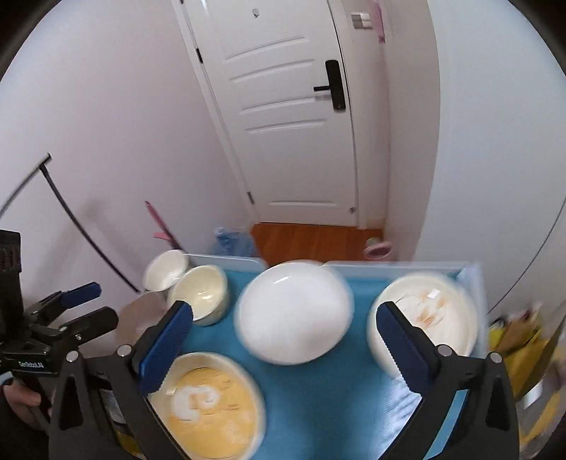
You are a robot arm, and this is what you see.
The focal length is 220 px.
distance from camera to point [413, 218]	503 mm
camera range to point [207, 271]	389 mm
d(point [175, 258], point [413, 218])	604 mm
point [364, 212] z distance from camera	1315 mm
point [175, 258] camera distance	446 mm
